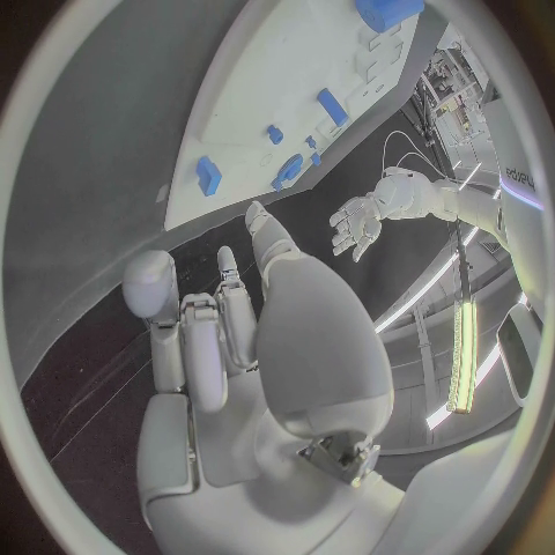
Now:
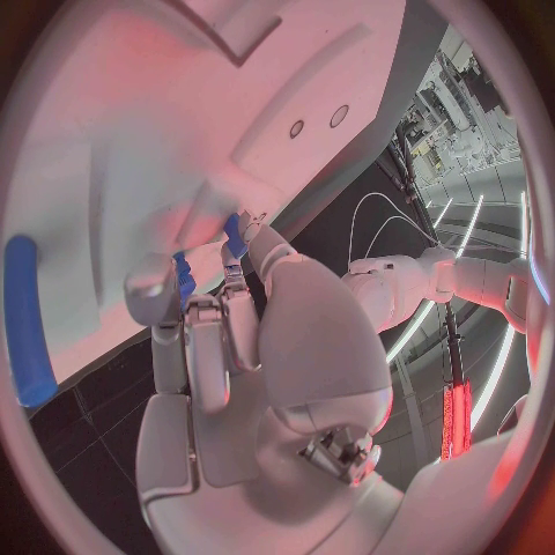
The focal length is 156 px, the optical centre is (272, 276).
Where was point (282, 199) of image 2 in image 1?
[347, 123]
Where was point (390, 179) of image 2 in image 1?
[412, 125]
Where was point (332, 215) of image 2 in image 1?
[364, 150]
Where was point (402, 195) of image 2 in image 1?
[423, 140]
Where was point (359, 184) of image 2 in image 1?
[386, 126]
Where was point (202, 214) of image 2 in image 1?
[328, 117]
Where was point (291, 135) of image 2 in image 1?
[361, 94]
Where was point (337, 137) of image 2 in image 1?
[375, 94]
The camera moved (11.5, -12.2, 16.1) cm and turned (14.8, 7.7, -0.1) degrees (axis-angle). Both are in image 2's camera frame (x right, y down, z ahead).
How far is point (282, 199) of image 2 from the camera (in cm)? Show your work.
Same point in image 1: (347, 123)
Lens distortion: too large to triangulate
Depth ≈ 18.5 cm
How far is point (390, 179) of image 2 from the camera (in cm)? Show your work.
Same point in image 1: (412, 125)
Lens distortion: too large to triangulate
Depth ≈ 48.8 cm
